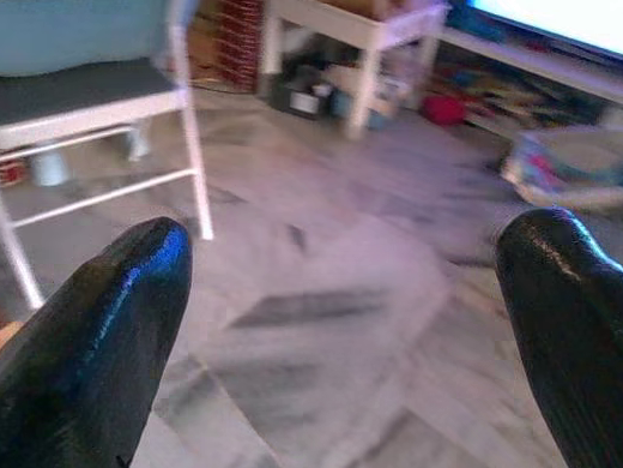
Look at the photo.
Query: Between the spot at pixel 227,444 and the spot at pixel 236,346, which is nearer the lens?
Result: The spot at pixel 227,444
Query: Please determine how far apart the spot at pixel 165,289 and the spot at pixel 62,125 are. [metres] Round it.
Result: 0.90m
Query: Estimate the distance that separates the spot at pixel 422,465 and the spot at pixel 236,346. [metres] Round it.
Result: 0.41m
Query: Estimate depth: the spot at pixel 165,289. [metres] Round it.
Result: 0.09m
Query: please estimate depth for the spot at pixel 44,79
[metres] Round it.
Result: 0.91m
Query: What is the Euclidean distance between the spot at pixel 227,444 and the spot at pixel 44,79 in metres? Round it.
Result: 0.75m
